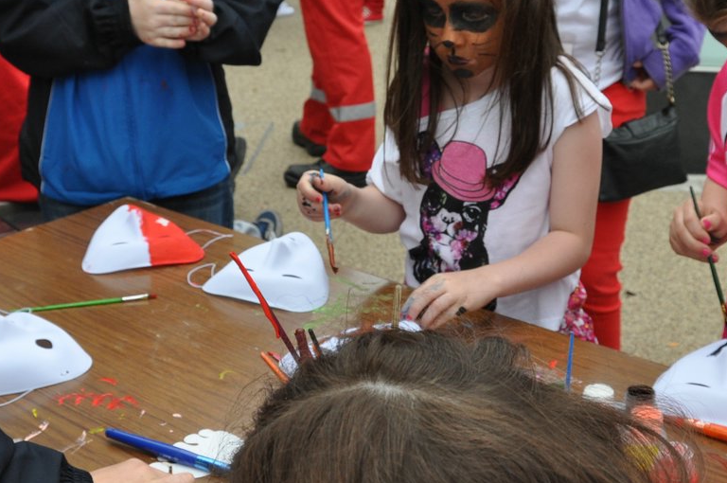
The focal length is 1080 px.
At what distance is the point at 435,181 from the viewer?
2250mm

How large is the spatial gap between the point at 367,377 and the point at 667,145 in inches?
75.1

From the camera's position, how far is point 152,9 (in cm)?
244

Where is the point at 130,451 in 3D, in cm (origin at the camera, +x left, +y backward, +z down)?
(35, -167, 31)

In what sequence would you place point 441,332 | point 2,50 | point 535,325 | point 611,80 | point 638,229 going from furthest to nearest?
point 638,229, point 611,80, point 2,50, point 535,325, point 441,332

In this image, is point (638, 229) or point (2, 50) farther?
point (638, 229)

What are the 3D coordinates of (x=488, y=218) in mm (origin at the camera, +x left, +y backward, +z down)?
(-256, -2203, -48)

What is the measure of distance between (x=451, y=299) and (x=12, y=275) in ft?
3.03

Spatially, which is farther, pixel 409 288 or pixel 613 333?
pixel 613 333

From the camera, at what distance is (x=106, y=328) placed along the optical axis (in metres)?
2.04

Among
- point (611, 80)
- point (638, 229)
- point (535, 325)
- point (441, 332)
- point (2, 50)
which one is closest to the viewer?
point (441, 332)

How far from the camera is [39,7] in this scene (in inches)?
99.8

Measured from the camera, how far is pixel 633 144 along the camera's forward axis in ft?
8.87

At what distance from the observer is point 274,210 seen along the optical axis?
477 cm

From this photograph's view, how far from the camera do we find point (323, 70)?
493cm

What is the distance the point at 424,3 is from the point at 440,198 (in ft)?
1.34

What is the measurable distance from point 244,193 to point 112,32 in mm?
2506

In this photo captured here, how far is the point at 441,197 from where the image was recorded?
2250mm

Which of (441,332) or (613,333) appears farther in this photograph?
(613,333)

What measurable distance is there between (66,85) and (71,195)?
0.27m

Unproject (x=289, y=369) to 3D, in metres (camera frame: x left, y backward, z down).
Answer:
(0.12, -1.80, 0.21)

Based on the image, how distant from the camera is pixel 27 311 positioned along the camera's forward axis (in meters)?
2.02

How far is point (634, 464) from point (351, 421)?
27 cm
